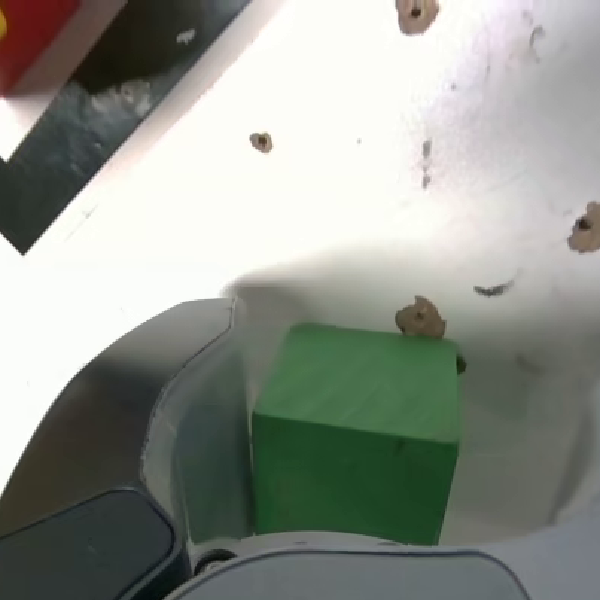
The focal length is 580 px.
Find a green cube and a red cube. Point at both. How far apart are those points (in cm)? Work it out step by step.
Green cube: at (361, 432), depth: about 11.3 cm
Red cube: at (20, 51), depth: about 11.9 cm
Offset across the image: about 10.4 cm
Depth offset = 11.9 - 11.3 = 0.6 cm
Straight-line distance = sqrt(offset across the image^2 + depth offset^2) = sqrt(10.4^2 + 0.6^2) = 10.4 cm
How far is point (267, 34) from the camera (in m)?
0.116
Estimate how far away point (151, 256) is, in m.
0.151
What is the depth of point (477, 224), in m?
0.124
